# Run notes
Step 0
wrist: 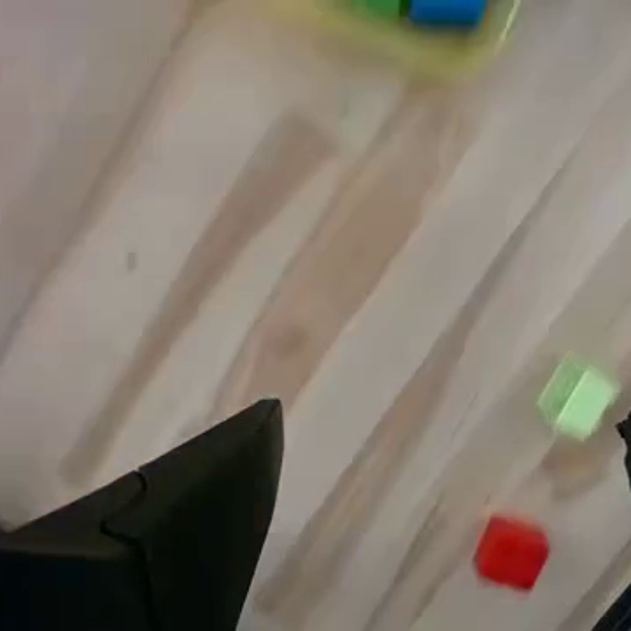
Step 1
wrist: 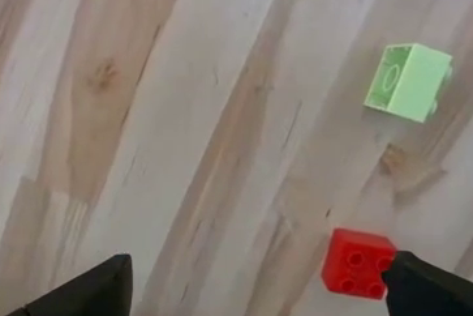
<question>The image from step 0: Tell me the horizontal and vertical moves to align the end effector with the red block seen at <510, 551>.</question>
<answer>Right 2.0 inches, down 6.7 inches.</answer>
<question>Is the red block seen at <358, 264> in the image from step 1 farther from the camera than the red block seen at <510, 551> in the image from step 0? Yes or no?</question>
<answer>No.</answer>
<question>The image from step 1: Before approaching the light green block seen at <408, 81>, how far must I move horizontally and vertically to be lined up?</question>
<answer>Right 3.0 inches, up 1.5 inches.</answer>
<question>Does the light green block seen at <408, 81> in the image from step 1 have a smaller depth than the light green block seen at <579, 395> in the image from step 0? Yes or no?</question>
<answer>Yes.</answer>
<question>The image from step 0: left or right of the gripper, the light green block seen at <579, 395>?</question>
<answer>Right.</answer>
